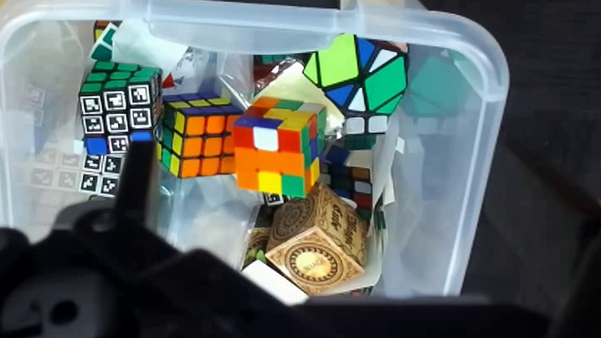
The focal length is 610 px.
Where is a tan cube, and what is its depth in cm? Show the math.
Pixel: (317, 246)
Edges: (281, 208), (356, 276)
Span in the image = √((356 - 281)² + (276 - 208)²) = 101 px
Physical span ≈ 8.3 cm
Distance from the camera = focal length · physical span / span in the image = 610 · 8.3 / 101 = 50.1 cm
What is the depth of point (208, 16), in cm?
32.4
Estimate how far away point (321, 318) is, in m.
0.09
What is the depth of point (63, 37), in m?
0.48
